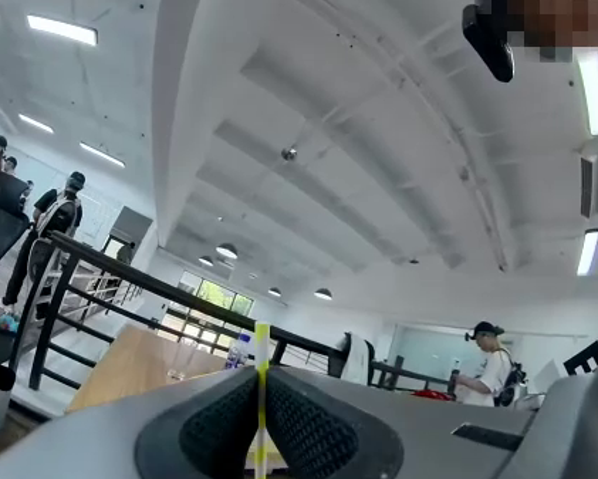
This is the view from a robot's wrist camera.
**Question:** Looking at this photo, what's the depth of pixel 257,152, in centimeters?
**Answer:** 426.1 cm.

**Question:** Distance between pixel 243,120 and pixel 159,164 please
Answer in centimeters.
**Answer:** 203.9 cm.

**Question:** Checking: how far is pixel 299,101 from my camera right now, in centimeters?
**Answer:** 294.3 cm.

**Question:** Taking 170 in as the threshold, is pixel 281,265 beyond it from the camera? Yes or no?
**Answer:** Yes.

